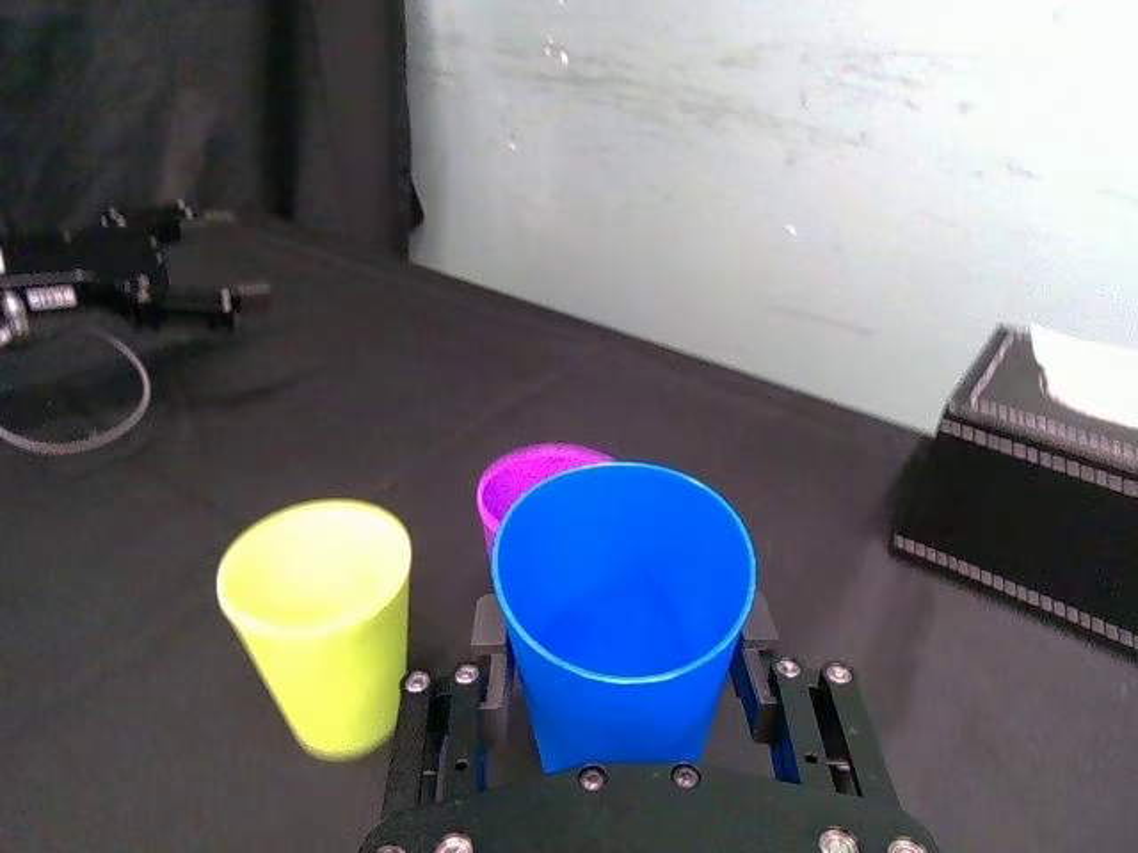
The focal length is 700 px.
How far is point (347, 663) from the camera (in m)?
0.230
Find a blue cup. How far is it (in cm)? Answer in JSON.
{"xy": [626, 569], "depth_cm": 19.2}
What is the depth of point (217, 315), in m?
0.409
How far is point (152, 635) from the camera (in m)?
0.313
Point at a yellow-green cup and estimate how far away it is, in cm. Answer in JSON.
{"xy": [313, 578], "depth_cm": 26.7}
